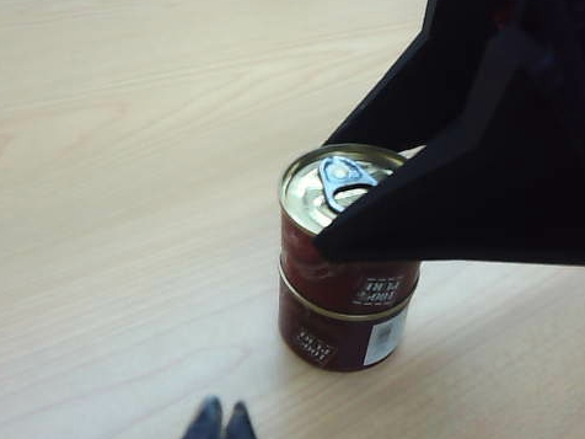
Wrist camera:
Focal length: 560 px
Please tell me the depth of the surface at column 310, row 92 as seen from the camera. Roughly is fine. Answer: 0.39 meters
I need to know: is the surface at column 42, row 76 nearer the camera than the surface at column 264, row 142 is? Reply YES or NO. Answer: NO
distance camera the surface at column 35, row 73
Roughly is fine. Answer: 0.40 meters
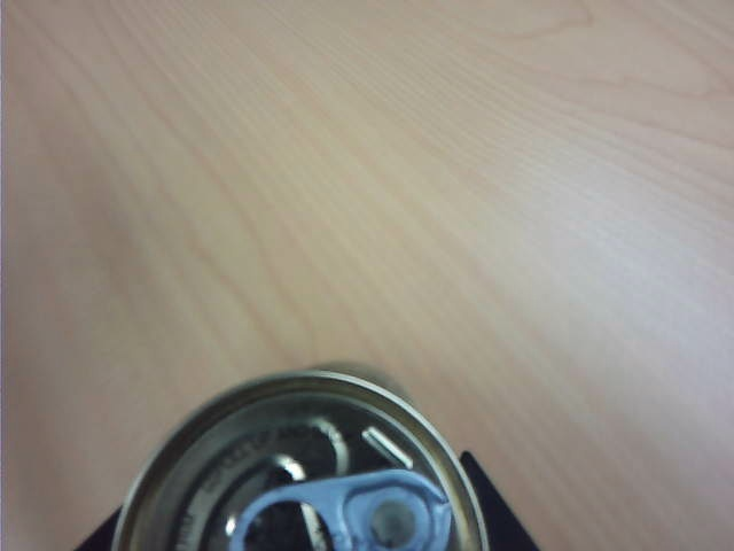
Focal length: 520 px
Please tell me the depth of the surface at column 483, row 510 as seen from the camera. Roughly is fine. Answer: 0.08 meters
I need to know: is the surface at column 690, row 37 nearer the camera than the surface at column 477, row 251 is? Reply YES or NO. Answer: NO
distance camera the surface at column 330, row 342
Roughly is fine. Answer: 0.20 meters
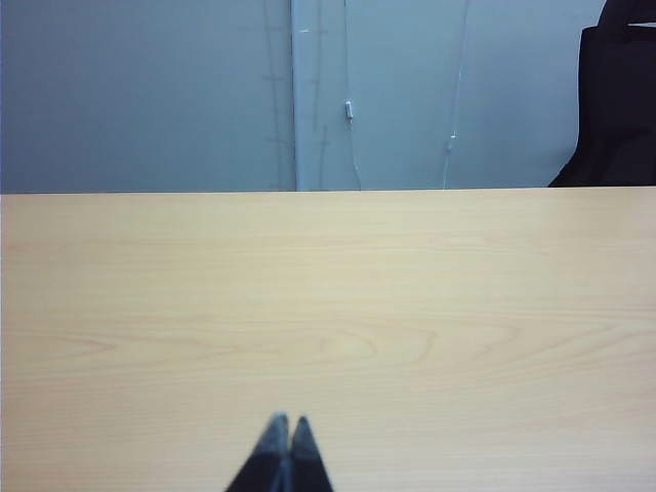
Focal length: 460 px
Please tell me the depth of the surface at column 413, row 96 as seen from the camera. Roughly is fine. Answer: 2.10 meters
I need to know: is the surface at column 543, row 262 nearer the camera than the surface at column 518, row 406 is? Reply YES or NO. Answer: NO
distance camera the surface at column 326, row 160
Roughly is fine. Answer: 2.20 meters
